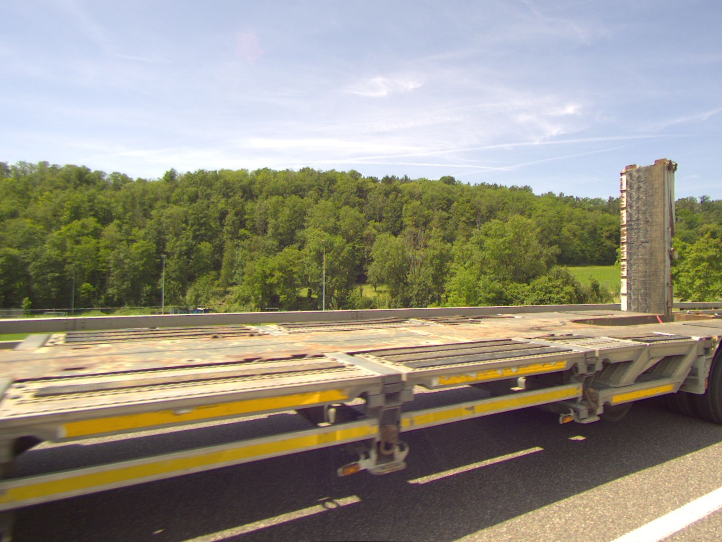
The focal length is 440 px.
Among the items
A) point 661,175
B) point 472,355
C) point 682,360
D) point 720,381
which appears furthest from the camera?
point 661,175

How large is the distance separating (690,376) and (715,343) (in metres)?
0.57

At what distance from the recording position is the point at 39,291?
1853 mm

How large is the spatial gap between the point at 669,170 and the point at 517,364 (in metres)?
7.17

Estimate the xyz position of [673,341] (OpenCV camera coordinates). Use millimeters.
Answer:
(2895, 623, 4107)

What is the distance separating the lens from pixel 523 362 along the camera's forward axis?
3.04m

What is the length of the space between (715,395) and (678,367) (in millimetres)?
1619

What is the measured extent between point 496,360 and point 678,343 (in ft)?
7.96

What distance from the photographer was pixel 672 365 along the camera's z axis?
4151 mm

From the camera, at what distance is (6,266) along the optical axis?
1.73m

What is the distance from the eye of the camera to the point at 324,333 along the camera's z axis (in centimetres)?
401

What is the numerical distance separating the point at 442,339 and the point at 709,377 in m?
2.97

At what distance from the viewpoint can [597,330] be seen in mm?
4362

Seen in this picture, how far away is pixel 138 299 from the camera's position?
80.6 inches

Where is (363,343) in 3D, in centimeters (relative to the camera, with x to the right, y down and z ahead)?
(2, 56, 354)

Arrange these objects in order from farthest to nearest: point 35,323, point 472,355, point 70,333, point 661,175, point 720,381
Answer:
1. point 661,175
2. point 720,381
3. point 472,355
4. point 70,333
5. point 35,323

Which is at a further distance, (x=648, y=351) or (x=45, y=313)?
(x=648, y=351)

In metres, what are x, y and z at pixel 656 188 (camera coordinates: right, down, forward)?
(5.58, -1.50, 8.37)

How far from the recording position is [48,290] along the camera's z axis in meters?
1.82

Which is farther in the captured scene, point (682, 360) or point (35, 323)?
point (682, 360)

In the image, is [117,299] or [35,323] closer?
[35,323]

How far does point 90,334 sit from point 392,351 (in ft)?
6.43

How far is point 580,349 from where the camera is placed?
338cm
